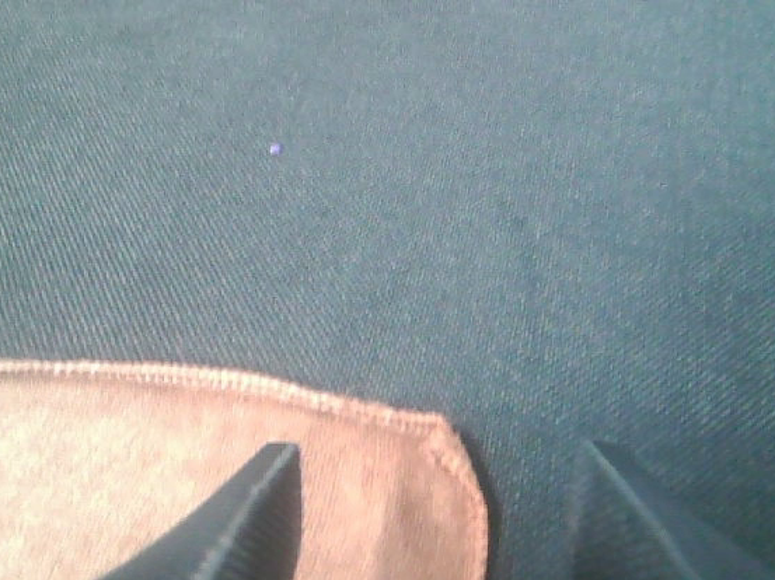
From the fingertips, the distance to the brown plush towel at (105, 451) comes to 8.2 cm.
